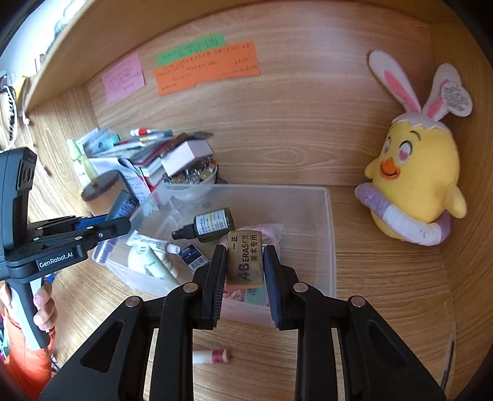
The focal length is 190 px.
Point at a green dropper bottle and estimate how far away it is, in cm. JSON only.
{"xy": [213, 225], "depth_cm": 25.4}
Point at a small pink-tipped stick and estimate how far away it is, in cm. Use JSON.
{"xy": [213, 356], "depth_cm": 14.4}
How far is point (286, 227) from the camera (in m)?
0.279
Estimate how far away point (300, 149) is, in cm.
31.8
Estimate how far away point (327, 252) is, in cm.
16.6
